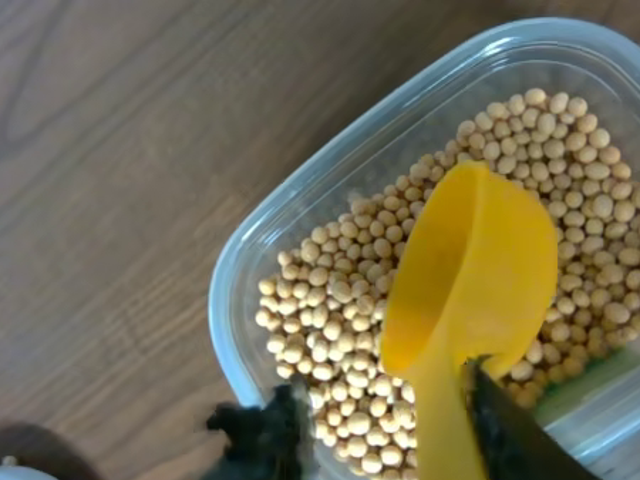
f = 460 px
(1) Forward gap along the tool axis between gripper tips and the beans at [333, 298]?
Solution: 74mm forward.
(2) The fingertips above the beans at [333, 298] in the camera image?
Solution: Nope.
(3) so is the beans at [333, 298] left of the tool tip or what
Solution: yep
